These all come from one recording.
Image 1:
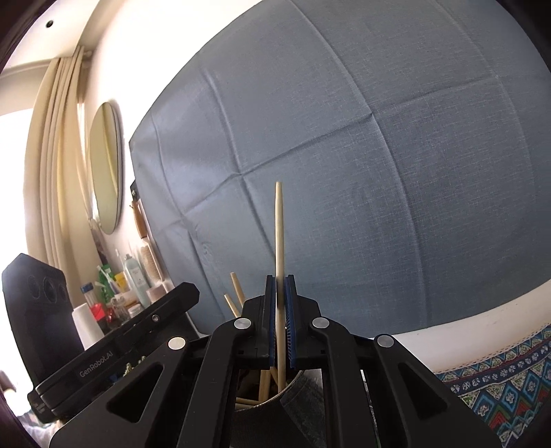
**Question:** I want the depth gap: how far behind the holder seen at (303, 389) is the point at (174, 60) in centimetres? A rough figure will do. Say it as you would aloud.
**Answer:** Twenty-four centimetres

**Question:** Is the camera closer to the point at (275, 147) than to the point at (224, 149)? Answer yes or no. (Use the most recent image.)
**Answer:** Yes

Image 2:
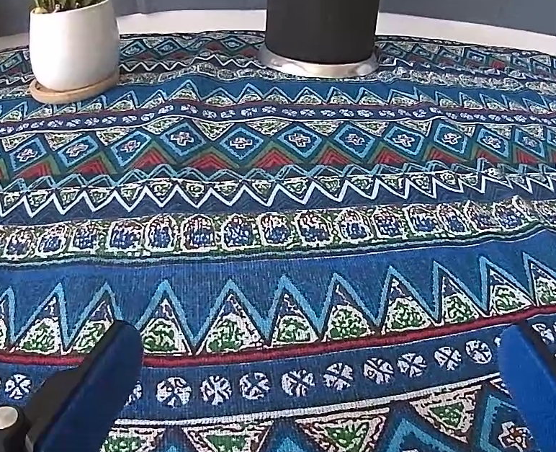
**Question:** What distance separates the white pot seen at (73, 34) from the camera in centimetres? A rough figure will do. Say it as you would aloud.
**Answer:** Twenty-nine centimetres

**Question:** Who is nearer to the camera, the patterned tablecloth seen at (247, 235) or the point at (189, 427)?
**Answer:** The point at (189, 427)

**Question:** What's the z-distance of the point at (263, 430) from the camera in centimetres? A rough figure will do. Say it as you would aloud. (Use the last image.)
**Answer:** Thirteen centimetres

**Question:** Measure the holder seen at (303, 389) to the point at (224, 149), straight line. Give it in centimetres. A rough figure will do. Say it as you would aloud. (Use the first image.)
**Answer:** Thirty-three centimetres

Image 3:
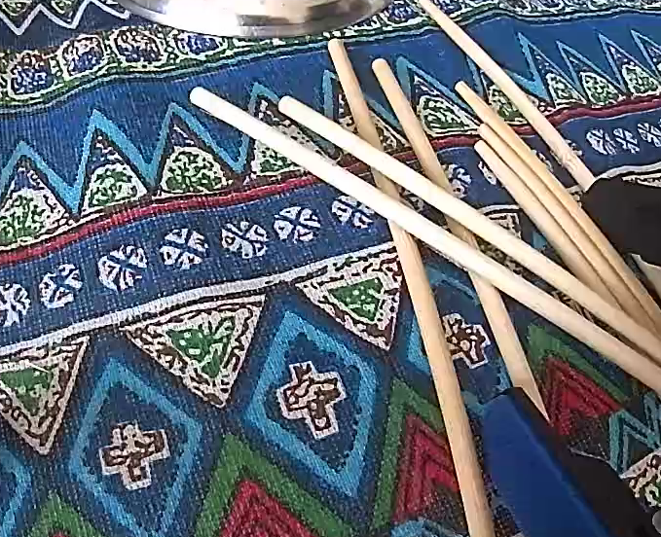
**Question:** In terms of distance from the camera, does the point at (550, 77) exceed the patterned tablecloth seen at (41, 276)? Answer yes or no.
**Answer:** Yes

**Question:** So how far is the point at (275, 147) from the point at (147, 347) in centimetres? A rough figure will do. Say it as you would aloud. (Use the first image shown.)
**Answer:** Twenty-seven centimetres

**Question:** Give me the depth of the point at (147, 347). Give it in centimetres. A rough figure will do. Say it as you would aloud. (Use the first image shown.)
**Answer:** Ten centimetres

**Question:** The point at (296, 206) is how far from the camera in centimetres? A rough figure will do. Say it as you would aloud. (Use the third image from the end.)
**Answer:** Twenty-nine centimetres

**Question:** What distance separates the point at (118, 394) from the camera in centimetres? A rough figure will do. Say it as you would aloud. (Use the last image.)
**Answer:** Eleven centimetres

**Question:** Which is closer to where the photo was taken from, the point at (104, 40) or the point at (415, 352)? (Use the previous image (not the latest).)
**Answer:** The point at (415, 352)

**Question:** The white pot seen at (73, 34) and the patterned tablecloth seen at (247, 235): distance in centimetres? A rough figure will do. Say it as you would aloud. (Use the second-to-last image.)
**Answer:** Twenty-two centimetres

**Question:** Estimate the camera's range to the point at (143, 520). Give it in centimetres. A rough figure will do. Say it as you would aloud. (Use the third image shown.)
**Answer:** Ten centimetres

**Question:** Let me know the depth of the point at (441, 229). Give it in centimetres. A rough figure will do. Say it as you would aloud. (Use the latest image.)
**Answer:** Fourteen centimetres

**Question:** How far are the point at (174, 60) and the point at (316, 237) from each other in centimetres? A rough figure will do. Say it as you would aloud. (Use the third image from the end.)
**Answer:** Fifty-one centimetres

